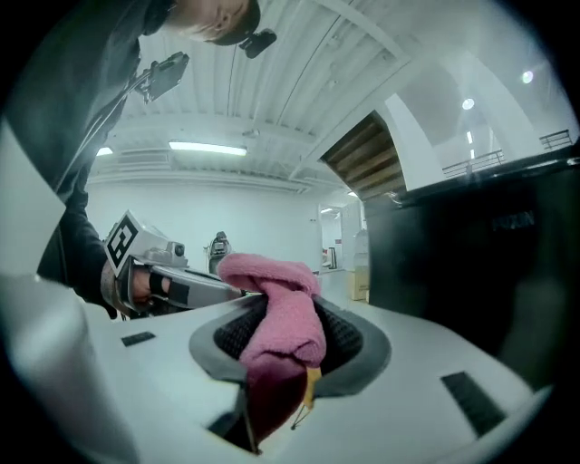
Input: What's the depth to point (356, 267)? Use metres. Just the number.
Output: 1.884
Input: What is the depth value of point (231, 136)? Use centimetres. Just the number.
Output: 194.9
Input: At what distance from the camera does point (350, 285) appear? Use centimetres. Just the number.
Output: 198.4
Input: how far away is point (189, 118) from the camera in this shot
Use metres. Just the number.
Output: 1.365
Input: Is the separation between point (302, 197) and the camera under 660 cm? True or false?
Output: True.
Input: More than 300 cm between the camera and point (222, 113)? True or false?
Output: False.
